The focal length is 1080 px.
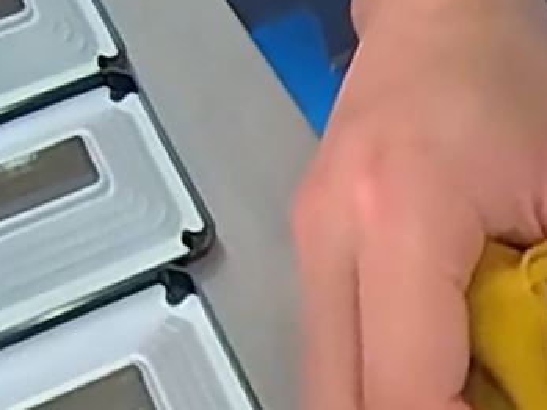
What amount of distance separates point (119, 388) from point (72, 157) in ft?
0.23

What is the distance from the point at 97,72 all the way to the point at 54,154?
39 millimetres

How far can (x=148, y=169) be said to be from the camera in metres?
0.29

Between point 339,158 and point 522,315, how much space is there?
51 millimetres

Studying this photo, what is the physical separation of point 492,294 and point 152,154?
0.12m

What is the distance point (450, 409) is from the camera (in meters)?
0.21

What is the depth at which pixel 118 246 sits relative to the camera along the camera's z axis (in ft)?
0.94

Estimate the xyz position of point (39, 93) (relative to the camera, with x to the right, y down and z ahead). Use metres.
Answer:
(-0.070, -0.033, 0.316)

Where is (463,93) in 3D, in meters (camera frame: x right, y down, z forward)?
(0.039, -0.023, 0.224)

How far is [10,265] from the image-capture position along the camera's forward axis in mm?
279

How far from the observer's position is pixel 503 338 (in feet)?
0.70

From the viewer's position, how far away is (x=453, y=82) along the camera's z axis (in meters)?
0.23

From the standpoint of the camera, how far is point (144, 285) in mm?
280

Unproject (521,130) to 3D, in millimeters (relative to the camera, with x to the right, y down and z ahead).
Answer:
(50, -15, 220)

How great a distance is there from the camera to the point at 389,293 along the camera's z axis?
209 mm

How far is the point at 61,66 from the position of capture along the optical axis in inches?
12.59

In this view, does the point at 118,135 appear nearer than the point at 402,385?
No

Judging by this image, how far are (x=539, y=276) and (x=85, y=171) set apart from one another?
0.13 metres

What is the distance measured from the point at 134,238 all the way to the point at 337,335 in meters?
0.08
